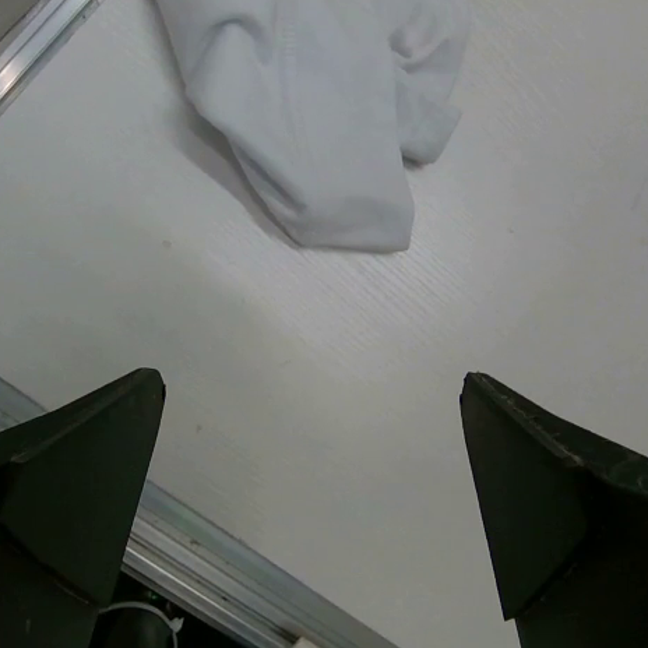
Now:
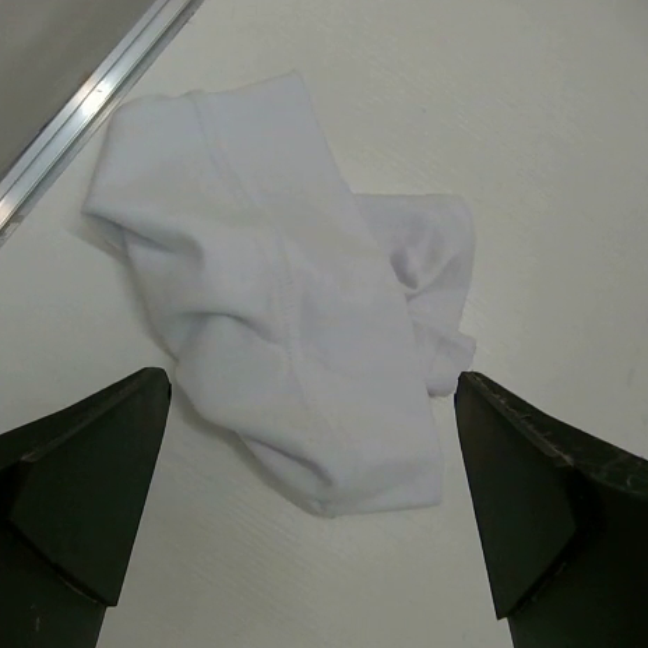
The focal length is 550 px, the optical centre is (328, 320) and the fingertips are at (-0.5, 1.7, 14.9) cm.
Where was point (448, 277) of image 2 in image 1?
[441, 57]
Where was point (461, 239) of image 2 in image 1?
[456, 26]
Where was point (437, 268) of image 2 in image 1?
[431, 46]
